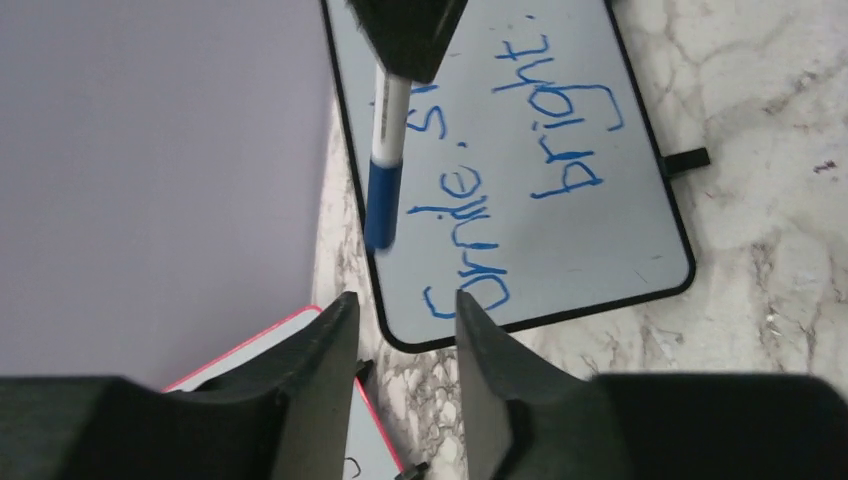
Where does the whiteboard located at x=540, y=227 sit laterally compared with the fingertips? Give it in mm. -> 80 millimetres right
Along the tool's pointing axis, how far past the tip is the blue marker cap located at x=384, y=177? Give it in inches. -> 1.1 inches
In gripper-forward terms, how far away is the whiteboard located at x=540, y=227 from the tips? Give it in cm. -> 10.5 centimetres
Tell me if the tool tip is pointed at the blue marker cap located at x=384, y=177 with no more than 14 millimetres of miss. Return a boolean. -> False
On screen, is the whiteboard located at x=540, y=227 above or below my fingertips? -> Above
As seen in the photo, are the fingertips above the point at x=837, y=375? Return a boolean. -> True
